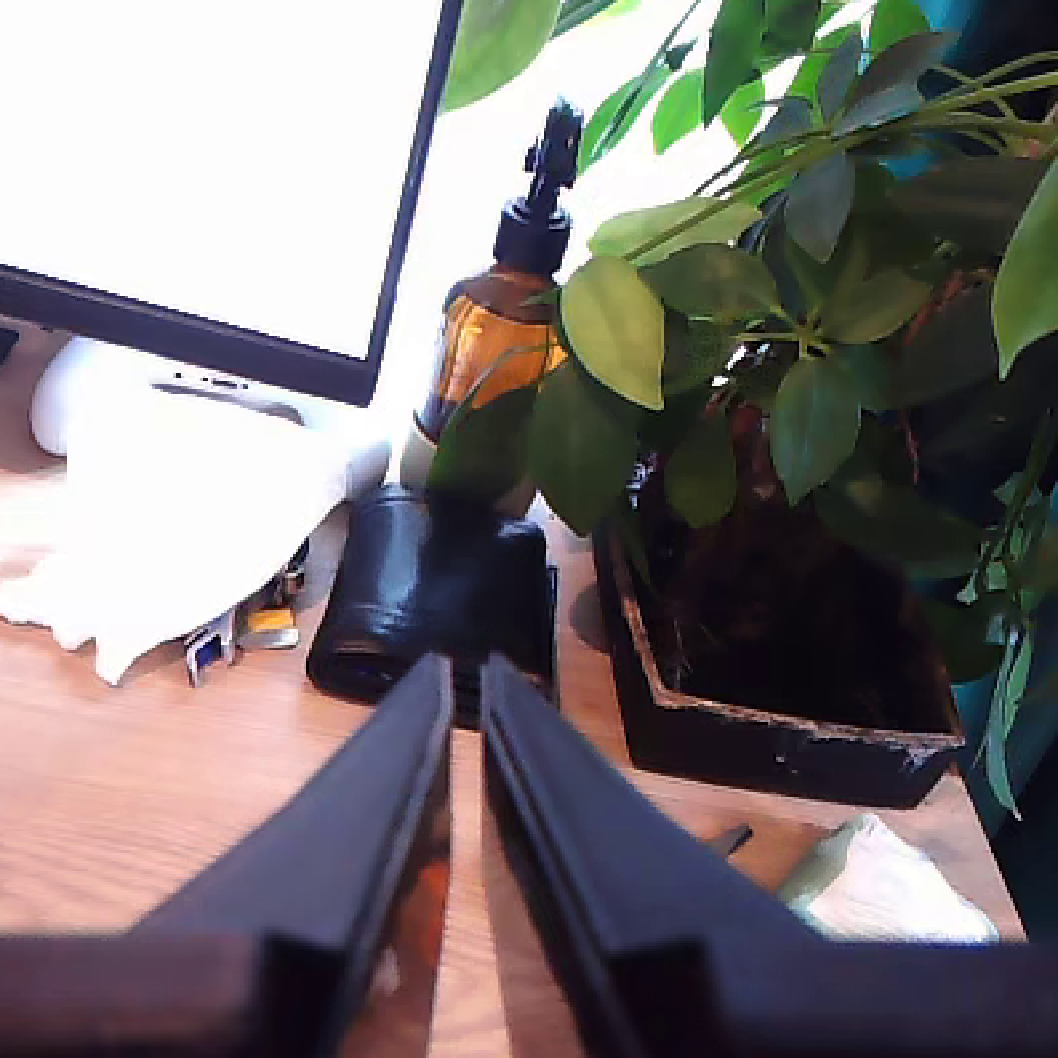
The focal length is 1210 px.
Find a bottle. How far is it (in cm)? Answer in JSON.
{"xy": [497, 339], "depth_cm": 51.1}
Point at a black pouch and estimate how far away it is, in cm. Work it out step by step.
Pixel: (425, 587)
Opposite edges: (333, 582), (554, 635)
Size in pixels = √((554 − 333)² + (635 − 582)²) = 227 px
True size ≈ 9.1 cm
Distance from the camera = focal length × true size ÷ size in pixels = 1210 × 9.1 ÷ 227 = 48.5 cm
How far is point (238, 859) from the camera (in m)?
0.088
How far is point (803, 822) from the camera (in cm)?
45.9
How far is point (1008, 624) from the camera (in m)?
0.482
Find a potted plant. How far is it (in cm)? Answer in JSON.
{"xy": [830, 353], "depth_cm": 36.9}
